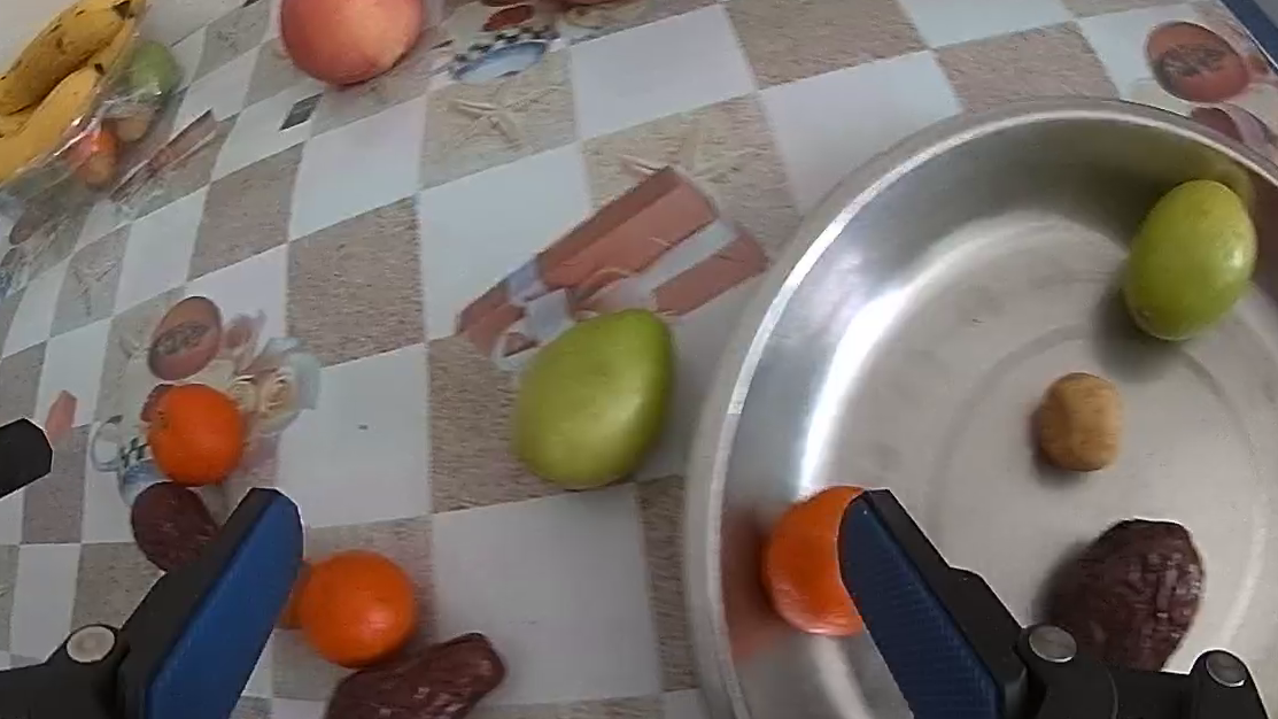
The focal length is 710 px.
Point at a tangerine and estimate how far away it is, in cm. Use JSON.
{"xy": [800, 578], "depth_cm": 14.4}
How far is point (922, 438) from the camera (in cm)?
17.1
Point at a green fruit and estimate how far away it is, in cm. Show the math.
Position in the image: (597, 392)
Endpoints: (582, 488), (604, 314)
Size in pixels = √((604 - 582)² + (488 - 314)²) = 175 px
True size ≈ 4.6 cm
Distance = focal length · true size / size in pixels = 710 · 4.6 / 175 = 18.7 cm
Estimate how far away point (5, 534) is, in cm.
28.1
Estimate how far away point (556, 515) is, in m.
0.198
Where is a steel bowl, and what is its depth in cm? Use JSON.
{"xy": [903, 339], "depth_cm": 18.3}
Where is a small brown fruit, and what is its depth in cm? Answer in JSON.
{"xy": [1082, 407], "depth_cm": 13.9}
